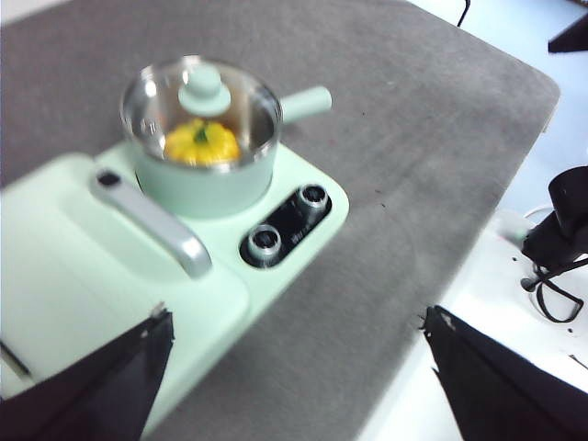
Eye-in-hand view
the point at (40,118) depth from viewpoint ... 57 cm
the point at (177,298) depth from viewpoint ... 36 cm
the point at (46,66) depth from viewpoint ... 62 cm
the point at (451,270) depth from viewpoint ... 53 cm
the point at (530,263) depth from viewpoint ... 55 cm
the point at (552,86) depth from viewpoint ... 81 cm
